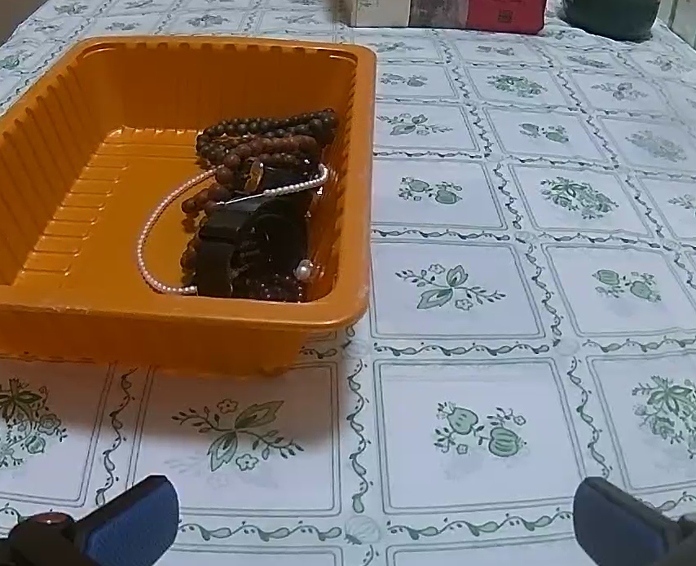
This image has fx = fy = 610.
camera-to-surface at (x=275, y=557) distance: 19 cm
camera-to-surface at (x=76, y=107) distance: 35 cm
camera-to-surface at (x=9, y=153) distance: 28 cm
